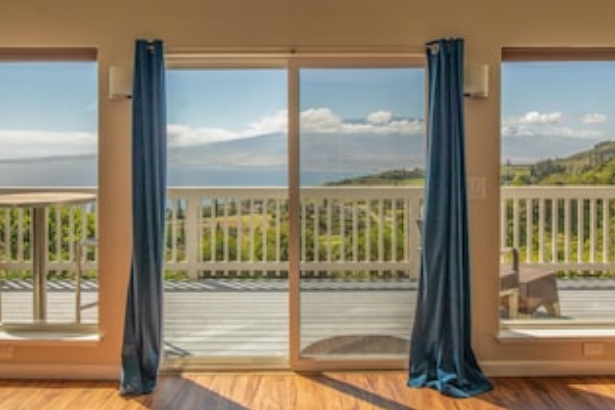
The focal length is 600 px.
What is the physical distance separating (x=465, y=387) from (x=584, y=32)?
221cm

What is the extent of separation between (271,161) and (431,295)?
49.7 inches

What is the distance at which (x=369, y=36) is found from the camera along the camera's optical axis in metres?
3.52

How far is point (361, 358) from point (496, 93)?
1814 millimetres

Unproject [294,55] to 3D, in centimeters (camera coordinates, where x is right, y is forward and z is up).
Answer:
(-8, 355, 91)

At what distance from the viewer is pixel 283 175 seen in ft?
12.4

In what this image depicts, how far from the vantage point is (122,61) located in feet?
11.5

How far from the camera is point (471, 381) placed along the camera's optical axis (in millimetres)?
3496

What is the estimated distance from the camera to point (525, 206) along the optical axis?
3.85m

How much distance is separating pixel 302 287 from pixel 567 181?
5.95ft

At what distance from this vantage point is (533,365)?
3669 mm

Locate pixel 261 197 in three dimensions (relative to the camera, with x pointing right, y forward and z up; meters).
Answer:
(-0.32, 4.15, 0.07)

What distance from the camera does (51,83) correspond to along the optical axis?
3.63 meters

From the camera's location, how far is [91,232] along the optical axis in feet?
12.8

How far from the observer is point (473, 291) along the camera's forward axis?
12.0 feet

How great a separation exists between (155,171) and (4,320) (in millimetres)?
1478

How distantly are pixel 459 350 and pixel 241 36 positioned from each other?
7.33 feet

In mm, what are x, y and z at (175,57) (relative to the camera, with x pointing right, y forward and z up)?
(-804, 3544, 898)
